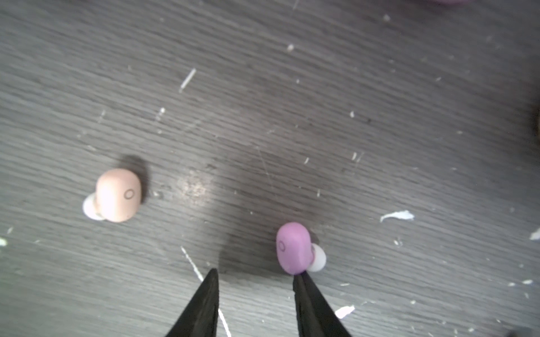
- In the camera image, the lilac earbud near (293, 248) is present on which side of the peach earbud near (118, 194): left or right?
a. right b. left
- a.
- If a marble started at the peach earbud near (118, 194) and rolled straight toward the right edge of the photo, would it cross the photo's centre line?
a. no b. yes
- b.
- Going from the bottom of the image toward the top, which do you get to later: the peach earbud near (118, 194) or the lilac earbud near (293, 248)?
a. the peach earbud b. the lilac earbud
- a.
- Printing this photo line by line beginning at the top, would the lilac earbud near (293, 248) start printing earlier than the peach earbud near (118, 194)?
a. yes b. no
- b.
